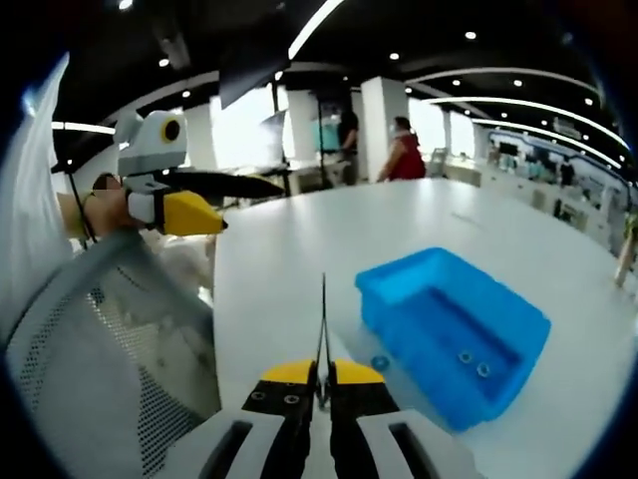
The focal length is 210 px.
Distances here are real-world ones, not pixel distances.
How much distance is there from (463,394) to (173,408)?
0.740 ft

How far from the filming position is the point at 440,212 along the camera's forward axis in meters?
0.51

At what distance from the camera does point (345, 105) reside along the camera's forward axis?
1587 millimetres

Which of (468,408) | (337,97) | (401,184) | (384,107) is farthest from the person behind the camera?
(384,107)

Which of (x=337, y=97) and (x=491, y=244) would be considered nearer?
(x=491, y=244)

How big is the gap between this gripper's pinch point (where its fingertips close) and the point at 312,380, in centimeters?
4.4

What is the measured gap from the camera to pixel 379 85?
280.7 cm

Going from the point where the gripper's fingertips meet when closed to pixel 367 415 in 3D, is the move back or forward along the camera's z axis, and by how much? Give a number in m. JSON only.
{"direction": "back", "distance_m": 0.071}

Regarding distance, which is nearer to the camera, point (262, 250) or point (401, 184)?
point (262, 250)

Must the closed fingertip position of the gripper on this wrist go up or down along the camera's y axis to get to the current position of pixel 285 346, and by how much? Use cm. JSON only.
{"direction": "down", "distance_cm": 2.9}

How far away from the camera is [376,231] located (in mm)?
424

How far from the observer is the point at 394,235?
401mm

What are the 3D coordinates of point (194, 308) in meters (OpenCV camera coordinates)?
(-0.160, 0.068, 0.228)

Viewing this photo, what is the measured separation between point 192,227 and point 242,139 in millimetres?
4205

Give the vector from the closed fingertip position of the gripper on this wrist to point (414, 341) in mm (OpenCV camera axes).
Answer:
(62, 0, 6)

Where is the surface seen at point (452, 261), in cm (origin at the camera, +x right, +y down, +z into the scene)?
(14.8, 0.8, 20.7)

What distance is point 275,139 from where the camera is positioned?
0.79 metres

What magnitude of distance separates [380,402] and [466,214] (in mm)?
600

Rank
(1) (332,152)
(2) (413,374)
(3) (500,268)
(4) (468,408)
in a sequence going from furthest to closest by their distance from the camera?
(1) (332,152)
(3) (500,268)
(2) (413,374)
(4) (468,408)

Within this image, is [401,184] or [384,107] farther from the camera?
[384,107]

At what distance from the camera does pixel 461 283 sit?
197mm

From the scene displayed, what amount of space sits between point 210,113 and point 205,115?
0.11 m

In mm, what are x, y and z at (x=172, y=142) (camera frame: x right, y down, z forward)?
(-153, -117, 155)

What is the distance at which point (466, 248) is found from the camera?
32.7 centimetres

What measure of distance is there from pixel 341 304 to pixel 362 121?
15.277 feet

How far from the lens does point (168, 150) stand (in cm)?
15.5

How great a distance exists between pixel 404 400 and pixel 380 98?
4188 mm
